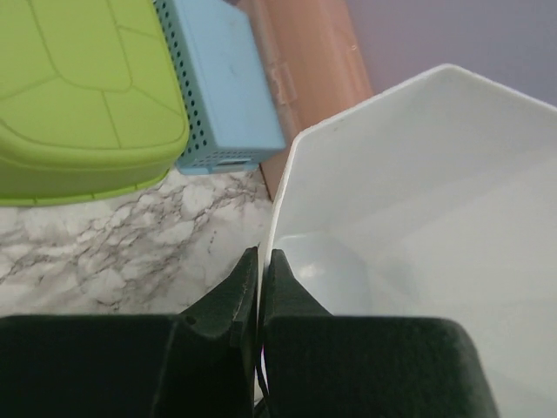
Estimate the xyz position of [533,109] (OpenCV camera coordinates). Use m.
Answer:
(0.123, -0.051, 0.164)

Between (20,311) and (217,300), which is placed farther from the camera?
(20,311)

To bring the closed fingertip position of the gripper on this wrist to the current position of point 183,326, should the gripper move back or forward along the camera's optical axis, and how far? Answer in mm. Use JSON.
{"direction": "back", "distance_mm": 110}

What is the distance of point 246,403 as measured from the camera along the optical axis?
7.5cm

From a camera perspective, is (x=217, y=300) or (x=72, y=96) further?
(x=72, y=96)

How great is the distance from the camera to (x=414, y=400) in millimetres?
29

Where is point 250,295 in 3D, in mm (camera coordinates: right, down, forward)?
(-8, 22, 93)

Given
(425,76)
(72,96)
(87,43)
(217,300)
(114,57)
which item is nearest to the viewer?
(217,300)

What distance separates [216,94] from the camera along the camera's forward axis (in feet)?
1.638

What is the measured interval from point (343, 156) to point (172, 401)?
0.164 m

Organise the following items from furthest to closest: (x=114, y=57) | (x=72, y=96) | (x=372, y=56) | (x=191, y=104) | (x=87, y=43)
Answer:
(x=372, y=56), (x=191, y=104), (x=114, y=57), (x=87, y=43), (x=72, y=96)

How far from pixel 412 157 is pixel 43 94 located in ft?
1.035

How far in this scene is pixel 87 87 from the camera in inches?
13.30

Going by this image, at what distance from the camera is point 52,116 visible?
30.3cm

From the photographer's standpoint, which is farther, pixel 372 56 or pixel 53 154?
pixel 372 56

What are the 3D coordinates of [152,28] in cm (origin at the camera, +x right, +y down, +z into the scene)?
(-16.5, -23.6, 43.2)

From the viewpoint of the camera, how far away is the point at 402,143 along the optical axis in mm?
198

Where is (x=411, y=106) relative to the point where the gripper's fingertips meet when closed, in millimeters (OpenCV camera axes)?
(75, -75, 29)

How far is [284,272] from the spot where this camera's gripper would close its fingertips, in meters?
0.037

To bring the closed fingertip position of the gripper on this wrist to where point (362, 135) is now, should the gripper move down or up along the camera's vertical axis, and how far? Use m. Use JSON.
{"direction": "up", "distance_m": 0.059}

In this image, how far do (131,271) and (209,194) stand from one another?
187 mm

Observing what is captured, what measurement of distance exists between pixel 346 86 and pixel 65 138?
18.10 inches

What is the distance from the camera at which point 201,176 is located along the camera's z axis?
553 mm

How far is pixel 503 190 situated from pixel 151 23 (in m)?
0.443

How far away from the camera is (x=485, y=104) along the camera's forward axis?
0.560ft

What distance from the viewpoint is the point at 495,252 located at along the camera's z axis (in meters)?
0.209

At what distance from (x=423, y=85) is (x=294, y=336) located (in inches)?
6.66
